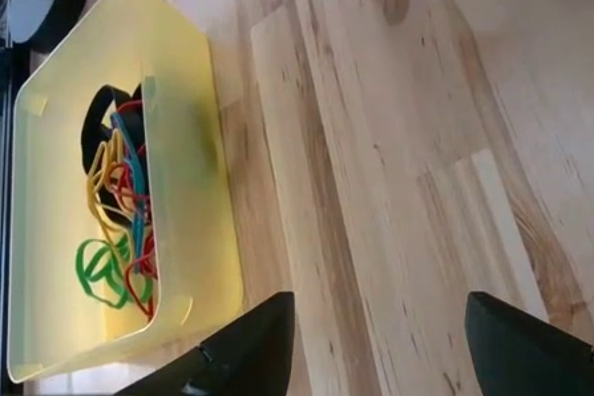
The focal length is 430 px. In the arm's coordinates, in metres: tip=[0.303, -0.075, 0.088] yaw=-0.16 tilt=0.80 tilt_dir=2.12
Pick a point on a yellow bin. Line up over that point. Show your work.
Yellow bin: at (109, 59)
Going straight down, the gripper lands at: (495, 324)
Offset right in the image: about -0.279 m
Offset up in the image: about 0.215 m
Image right, in the arm's axes = (cos(yaw), sin(yaw)) = (cos(-0.16), sin(-0.16)) = (0.987, -0.159)
Image up, in the arm's axes = (-sin(yaw), cos(yaw)) = (0.159, 0.987)
Move = offset right * image right + offset up * image up = -0.279 * (0.987, -0.159) + 0.215 * (0.159, 0.987) = (-0.241, 0.257) m
Target = tip + move = (0.303, -0.075) + (-0.241, 0.257) = (0.062, 0.182) m
Distance to move = sqrt((-0.241)^2 + 0.257^2) = 0.352 m
Lined up before the move (within 0.02 m)? 0.352 >= 0.02, so no
